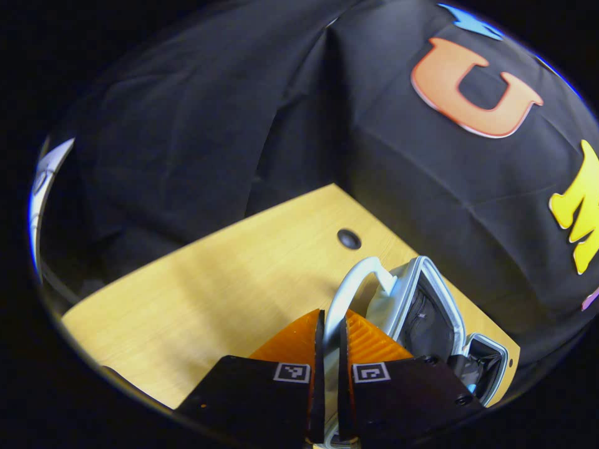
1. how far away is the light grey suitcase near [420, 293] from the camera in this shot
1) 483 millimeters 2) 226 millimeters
2
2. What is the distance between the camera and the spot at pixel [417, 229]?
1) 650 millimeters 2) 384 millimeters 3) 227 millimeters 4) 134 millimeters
2
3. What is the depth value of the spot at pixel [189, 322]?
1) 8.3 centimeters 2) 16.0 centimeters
2
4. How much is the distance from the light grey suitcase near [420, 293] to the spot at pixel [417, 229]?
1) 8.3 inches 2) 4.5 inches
1
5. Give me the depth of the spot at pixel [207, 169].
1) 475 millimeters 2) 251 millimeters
1
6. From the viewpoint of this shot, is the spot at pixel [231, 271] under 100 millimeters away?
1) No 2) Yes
1
